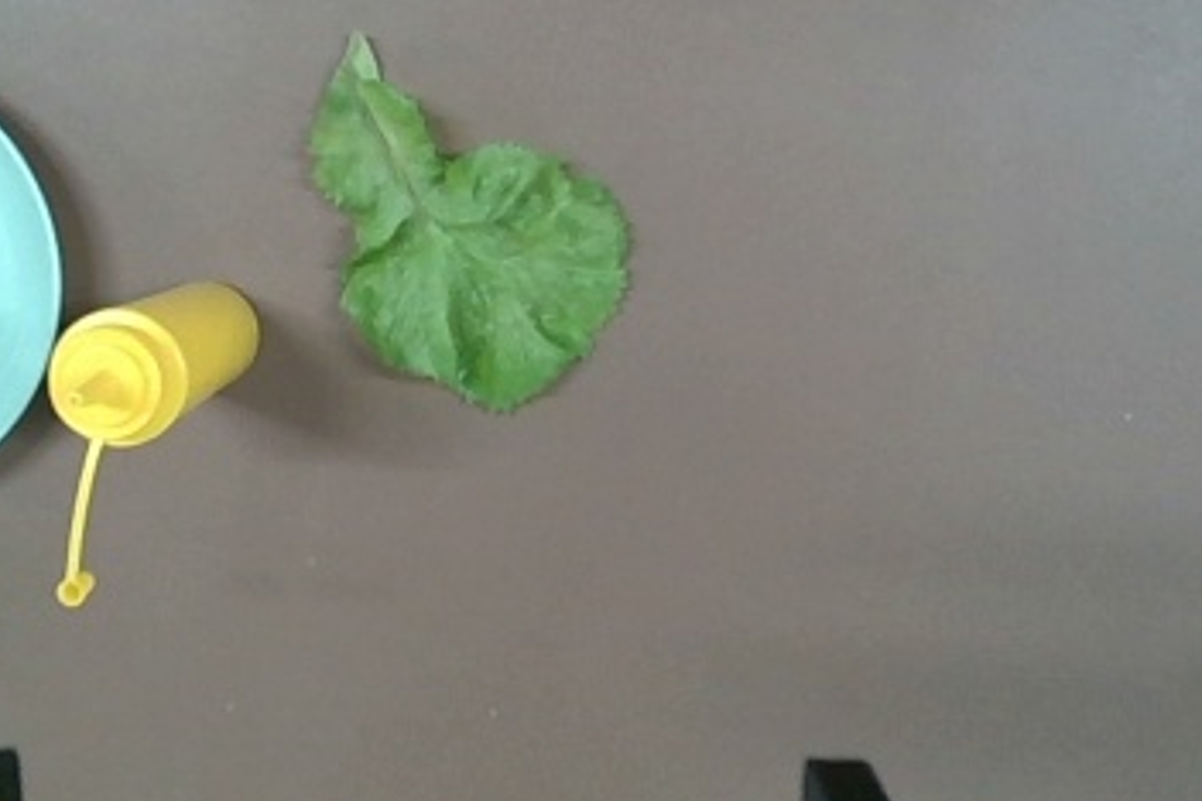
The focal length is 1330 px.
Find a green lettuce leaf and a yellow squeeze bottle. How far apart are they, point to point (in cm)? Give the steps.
Green lettuce leaf: pixel (484, 275), depth ≈ 57.3 cm
Yellow squeeze bottle: pixel (148, 361), depth ≈ 44.0 cm
Offset in the image plane ≈ 11.3 cm
Depth offset = 57.3 - 44.0 = 13.3 cm
Straight-line distance = √(offset in the image plane² + depth offset²) = √(11.3² + 13.3²) = 17.5 cm
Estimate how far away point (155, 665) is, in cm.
60.9
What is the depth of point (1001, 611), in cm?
59.6
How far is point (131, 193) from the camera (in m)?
0.584
